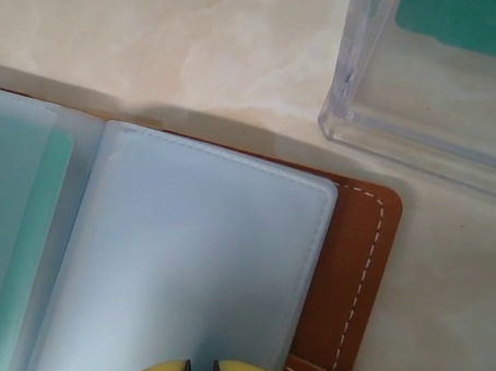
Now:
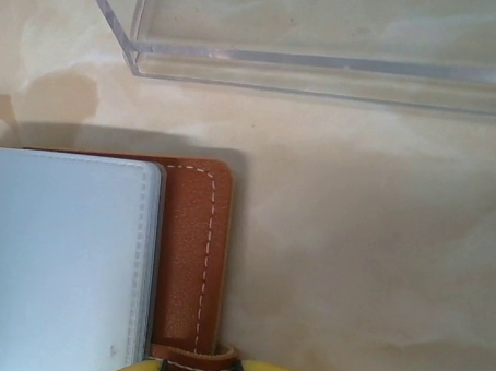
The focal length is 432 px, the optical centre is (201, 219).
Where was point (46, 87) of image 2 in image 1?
[210, 125]
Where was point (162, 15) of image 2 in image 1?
[370, 80]
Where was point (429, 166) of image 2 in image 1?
out of view
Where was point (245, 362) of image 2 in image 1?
on the gripper
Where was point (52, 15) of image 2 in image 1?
[229, 45]
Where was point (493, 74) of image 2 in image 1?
out of view
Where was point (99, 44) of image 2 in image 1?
[286, 92]
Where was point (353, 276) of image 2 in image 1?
out of view
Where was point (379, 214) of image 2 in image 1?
out of view
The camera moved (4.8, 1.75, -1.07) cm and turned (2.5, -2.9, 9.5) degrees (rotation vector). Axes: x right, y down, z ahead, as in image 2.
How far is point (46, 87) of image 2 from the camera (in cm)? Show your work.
In image 1: (210, 125)
Lens distortion: small
With the camera's turn undone = (210, 125) rotated by (-2.5, 2.9, -9.5) degrees = (218, 142)
Shift in x = 218 - 46 = 172 px
Pixels from centre = 218 - 201 = 17 px
Depth = (focal length * move right - pixels from centre * move ahead) / shift = (432 * 4.8 - 17 * (-1.07)) / 172 = (2073.6 - (-18.19)) / 172 = 2091.79 / 172 = 12.2 cm
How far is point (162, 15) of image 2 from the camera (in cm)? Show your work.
In image 1: (370, 80)
Lens distortion: small
With the camera's turn undone = (370, 80) rotated by (-2.5, 2.9, -9.5) degrees = (369, 70)
Shift in x = 369 - 162 = 207 px
Pixels from centre = 369 - 201 = 168 px
Depth = (focal length * move right - pixels from centre * move ahead) / shift = (432 * 4.8 - 168 * (-1.07)) / 207 = (2073.6 - (-179.76)) / 207 = 2253.36 / 207 = 10.9 cm
